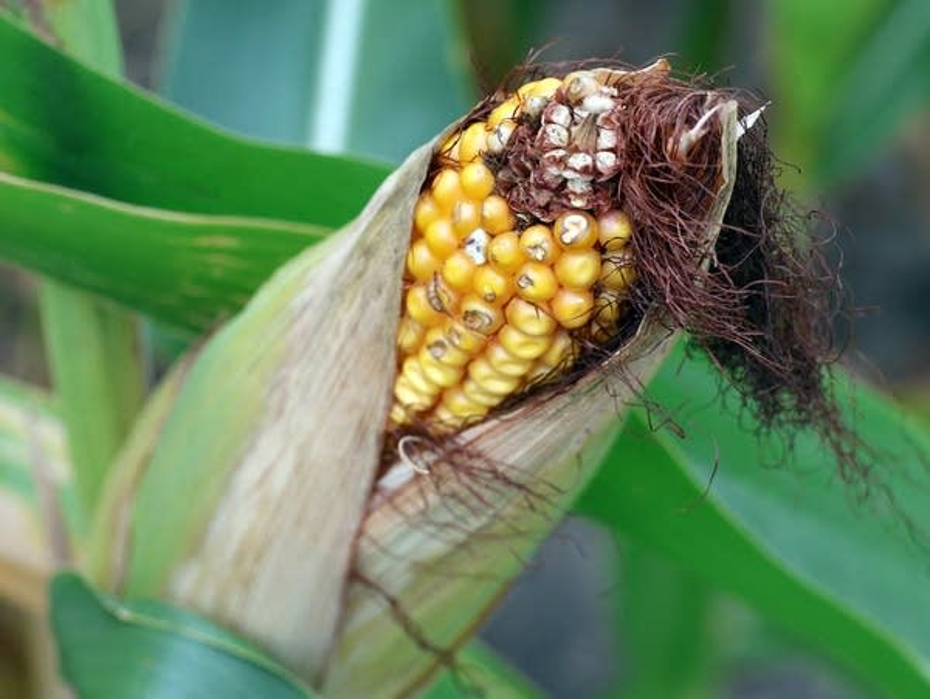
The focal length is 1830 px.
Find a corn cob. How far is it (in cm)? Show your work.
Location: (512, 258)
Endpoints: (440, 428), (589, 72)
Size in the image = √((589 - 440)² + (428 - 72)²) = 386 px
Real size ≈ 7.5 cm
Distance from the camera = focal length × real size / size in the image = 1830 × 7.5 / 386 = 35.6 cm
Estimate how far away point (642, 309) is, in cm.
35.3
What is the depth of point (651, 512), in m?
0.47
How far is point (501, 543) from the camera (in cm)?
41.6
